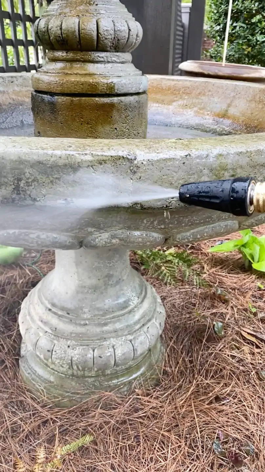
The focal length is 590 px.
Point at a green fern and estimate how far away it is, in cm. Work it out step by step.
Position in the image: (170, 265)
Edges: (135, 253), (205, 281)
Size in pixels = sqrt((205 - 135)^2 + (281 - 253)^2) = 75 px
True size ≈ 23.0 cm
Distance = focal length * true size / size in pixels = 590 * 23.0 / 75 = 180.9 cm
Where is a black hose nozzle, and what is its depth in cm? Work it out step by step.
Position in the image: (221, 195)
Edges: (179, 194), (252, 197)
Size in pixels = sqrt((252 - 179)^2 + (197 - 194)^2) = 73 px
True size ≈ 10.8 cm
Distance = focal length * true size / size in pixels = 590 * 10.8 / 73 = 87.3 cm
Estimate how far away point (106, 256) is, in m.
1.306
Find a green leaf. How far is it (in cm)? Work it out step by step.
Position in the image: (227, 246)
Edges: (209, 251), (243, 242)
Size in pixels = sqrt((243 - 209)^2 + (251 - 242)^2) = 35 px
True size ≈ 10.8 cm
Distance = focal length * true size / size in pixels = 590 * 10.8 / 35 = 182.1 cm
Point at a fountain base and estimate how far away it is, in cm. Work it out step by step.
Position in the image: (91, 328)
Edges: (51, 401), (126, 250)
Size in pixels = sqrt((126 - 51)^2 + (401 - 250)^2) = 169 px
True size ≈ 38.2 cm
Distance = focal length * true size / size in pixels = 590 * 38.2 / 169 = 133.4 cm
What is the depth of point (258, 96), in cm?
136.1
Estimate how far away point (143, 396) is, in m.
1.329
